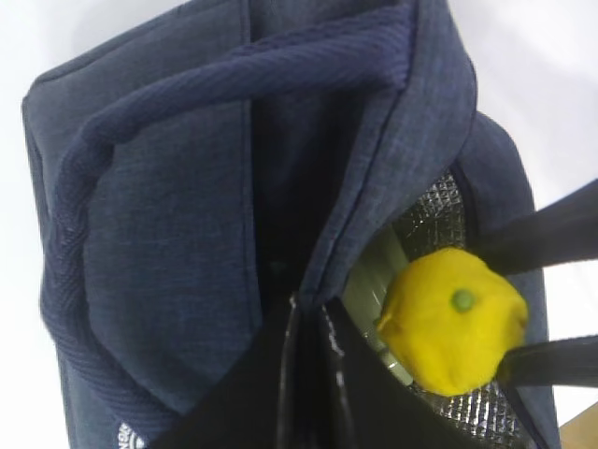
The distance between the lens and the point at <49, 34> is 8.0 inches.
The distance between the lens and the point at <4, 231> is 7.4 inches.
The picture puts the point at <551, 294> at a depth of 12.5 inches.
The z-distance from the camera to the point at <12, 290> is 7.5 inches.
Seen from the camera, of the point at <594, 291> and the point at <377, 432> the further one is the point at <594, 291>.
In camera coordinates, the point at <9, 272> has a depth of 7.5 inches.
